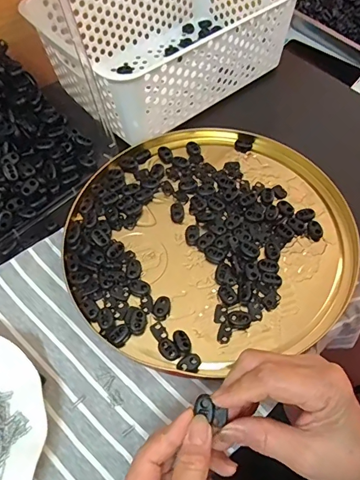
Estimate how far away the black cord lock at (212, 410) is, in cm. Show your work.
Opposite edges: (195, 399), (226, 423)
Real size ≈ 2.7 cm
Apparent size = √((226 - 195)² + (423 - 399)²) = 39 px
Focal length ≈ 420 px
Depth = focal length · real size / apparent size = 420 · 2.7 / 39 = 29.1 cm
